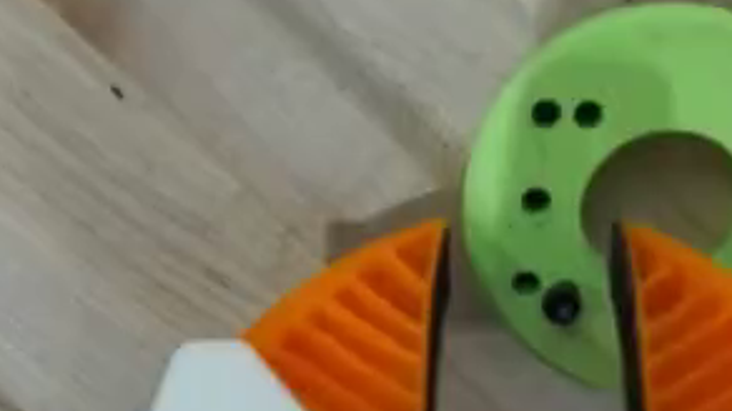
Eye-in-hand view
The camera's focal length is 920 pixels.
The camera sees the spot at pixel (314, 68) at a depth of 22.3 cm.
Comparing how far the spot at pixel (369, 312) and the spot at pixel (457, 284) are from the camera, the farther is the spot at pixel (457, 284).
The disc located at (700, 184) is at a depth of 20.7 cm.
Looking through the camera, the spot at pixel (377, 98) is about 22.1 cm away.
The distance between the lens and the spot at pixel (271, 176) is 23.0 cm.
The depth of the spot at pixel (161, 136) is 23.3 cm.
